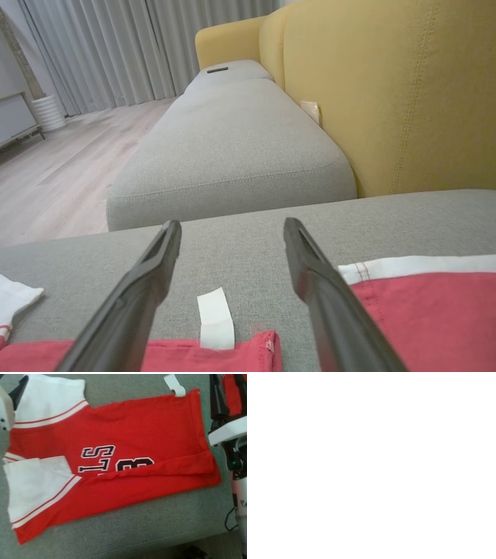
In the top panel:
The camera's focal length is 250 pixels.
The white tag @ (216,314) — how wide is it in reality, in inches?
1.0 in
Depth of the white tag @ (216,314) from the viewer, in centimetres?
21.5 cm
